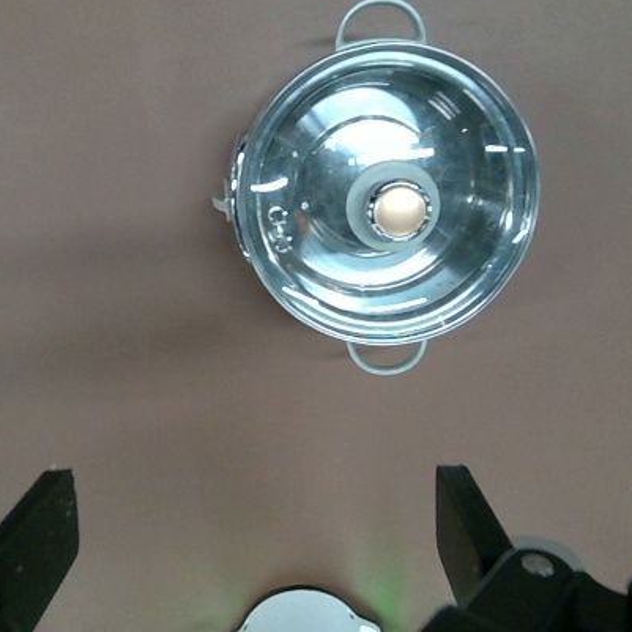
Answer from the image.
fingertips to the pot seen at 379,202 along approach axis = 28.0 centimeters.
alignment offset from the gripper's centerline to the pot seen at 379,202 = 7.2 centimeters right; 6.6 centimeters up.
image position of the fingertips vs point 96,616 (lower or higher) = Higher.
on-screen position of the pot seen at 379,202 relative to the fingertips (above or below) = Above.
